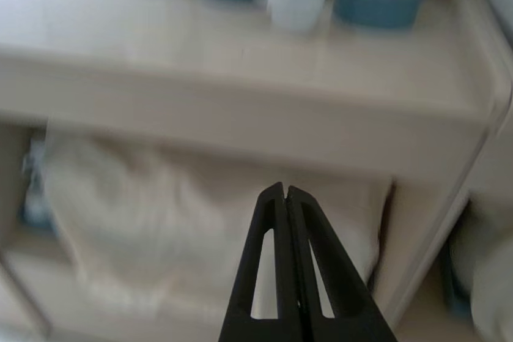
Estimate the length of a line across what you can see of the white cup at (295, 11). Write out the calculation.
Real size ~ 6.5 cm
Edge pixels: (270, 11), (321, 11)
Size in the image = 321 - 270 = 51 px
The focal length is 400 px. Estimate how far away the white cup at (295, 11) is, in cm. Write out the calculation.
Distance from the camera = focal length * real size / size in the image = 400 * 6.5 / 51 = 51.0 cm
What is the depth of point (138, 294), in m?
0.831
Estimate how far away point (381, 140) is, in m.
0.454
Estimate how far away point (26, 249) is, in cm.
88.5
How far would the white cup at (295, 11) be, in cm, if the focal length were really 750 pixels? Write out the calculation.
Distance from the camera = focal length * real size / size in the image = 750 * 6.5 / 51 = 95.6 cm
